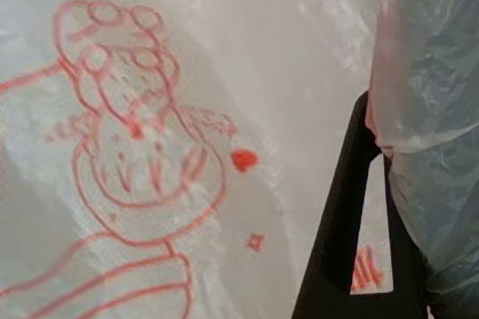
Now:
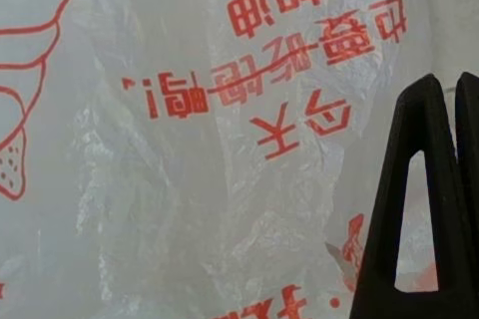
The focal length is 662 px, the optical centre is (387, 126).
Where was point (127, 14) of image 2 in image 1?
[231, 315]
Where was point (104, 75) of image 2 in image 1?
out of view
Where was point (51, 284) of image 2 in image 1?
out of view
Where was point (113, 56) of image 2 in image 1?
out of view
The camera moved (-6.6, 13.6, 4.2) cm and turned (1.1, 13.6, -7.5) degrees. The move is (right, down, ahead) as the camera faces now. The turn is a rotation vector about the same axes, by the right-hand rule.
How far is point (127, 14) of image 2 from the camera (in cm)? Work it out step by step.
Match in image 1: (231, 315)
Lens distortion: small
Without the rotation = (231, 315) rotated by (-1.1, -13.6, 7.5) degrees = (23, 313)
Shift in y = 313 - 14 = 299 px
Pixels from centre = 313 - 126 = 187 px
Depth = (focal length * move down - pixels from centre * move ahead) / shift = (662 * 13.6 - 187 * 4.2) / 299 = (9003.2 - 785.4) / 299 = 8217.8 / 299 = 27.5 cm
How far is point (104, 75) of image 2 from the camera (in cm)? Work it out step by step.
Match in image 1: out of view, so can't triangulate
Depth by eye ~ 26.8 cm
